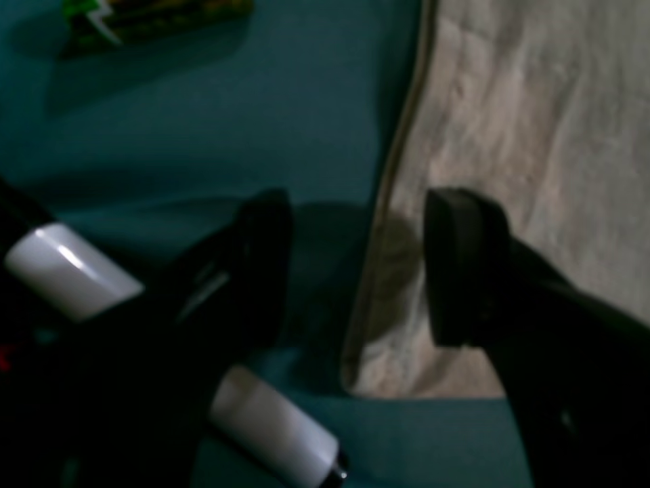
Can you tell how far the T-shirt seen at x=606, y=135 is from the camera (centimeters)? Somewhere near 11.8cm.
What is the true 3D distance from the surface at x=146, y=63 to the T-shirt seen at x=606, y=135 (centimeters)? Just about 14.9cm.
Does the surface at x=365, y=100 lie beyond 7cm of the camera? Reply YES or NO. YES
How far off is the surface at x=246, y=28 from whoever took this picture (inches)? Depth: 4.4in.
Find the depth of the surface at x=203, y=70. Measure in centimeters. 11.1cm.
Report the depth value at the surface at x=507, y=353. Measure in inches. The surface at x=507, y=353 sits about 3.0in away.
